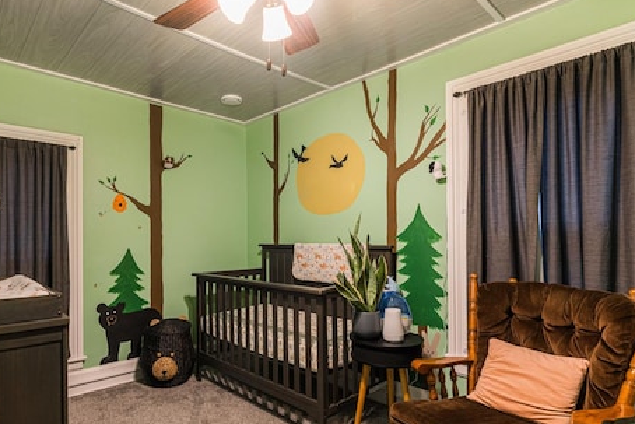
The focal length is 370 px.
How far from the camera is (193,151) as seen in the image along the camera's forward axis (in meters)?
3.52

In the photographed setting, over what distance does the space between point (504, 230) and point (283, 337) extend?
1.43 meters

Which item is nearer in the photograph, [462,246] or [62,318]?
[62,318]

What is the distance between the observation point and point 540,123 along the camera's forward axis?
216cm

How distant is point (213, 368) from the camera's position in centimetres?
283

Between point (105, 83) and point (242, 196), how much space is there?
1622 mm

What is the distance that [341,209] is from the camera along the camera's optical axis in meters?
3.14

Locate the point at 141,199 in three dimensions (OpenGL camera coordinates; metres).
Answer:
(-1.54, 0.11, -3.12)

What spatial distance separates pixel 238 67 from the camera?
2.75 meters

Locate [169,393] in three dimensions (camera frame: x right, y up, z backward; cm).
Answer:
(-114, -140, -266)

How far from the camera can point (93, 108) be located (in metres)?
2.87

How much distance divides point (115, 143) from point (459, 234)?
2706 mm

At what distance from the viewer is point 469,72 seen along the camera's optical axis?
2.53m

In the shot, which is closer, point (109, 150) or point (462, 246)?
point (462, 246)

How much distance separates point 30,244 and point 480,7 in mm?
3145

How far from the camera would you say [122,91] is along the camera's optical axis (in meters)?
3.03

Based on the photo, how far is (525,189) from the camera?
218cm

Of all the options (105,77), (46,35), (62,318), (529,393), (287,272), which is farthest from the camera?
(287,272)

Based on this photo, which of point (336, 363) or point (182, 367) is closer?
point (336, 363)

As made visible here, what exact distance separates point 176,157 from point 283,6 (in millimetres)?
2234

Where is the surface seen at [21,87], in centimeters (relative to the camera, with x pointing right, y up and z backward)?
(-211, 89, -251)

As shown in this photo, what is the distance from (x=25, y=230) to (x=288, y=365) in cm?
203

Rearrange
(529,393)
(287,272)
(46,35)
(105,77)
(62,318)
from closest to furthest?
(62,318), (529,393), (46,35), (105,77), (287,272)
